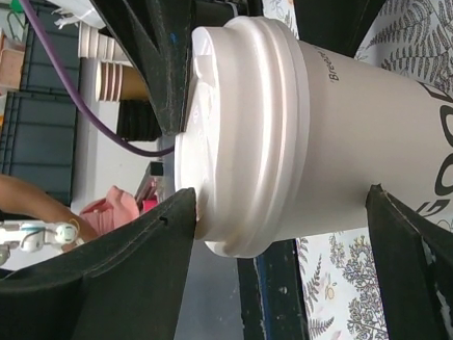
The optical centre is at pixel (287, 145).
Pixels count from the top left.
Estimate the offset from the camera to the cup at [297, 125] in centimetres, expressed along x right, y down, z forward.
(0.3, -0.6, 12.1)
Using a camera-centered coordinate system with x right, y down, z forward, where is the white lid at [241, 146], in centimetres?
(-1.3, 0.0, 12.1)
